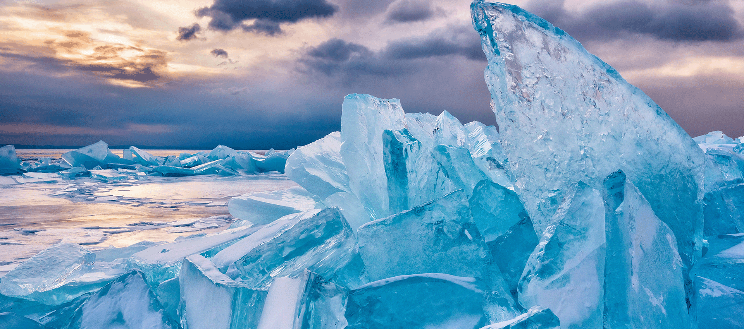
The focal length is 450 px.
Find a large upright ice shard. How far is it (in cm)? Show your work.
Position in the image: (367, 147)
Opposite edges: (367, 95), (372, 217)
Apparent size = √((372 - 367)² + (217 - 95)²) = 122 px
True size ≈ 60.0 cm
Depth = focal length · true size / apparent size = 450 · 60.0 / 122 = 221.3 cm
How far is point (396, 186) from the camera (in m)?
1.852
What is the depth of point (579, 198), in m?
1.281
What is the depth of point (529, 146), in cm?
150.7
